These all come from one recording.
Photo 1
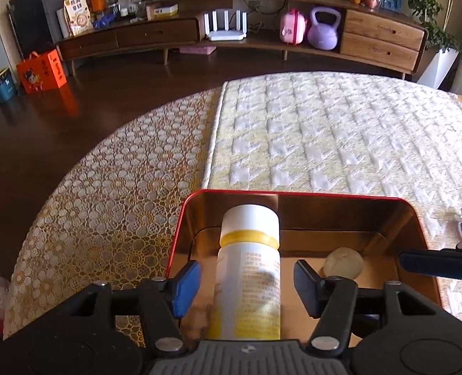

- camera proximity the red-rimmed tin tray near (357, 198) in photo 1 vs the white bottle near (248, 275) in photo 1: white bottle
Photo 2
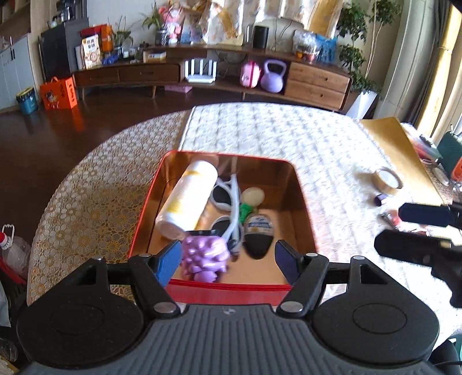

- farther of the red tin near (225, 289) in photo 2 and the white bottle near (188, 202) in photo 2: white bottle
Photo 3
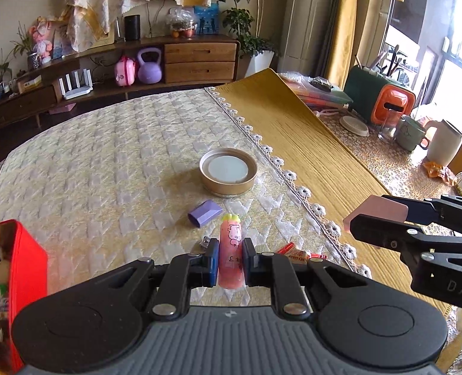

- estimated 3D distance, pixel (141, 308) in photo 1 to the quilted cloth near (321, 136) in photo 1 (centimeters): 30.7
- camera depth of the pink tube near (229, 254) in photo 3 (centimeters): 13.0
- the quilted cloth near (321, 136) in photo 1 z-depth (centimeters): 32.5
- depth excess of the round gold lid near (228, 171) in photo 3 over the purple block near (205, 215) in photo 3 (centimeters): 4.7
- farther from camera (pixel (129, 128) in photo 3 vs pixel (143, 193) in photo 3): pixel (129, 128) in photo 3
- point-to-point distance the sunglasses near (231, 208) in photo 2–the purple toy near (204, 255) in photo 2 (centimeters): 8.8
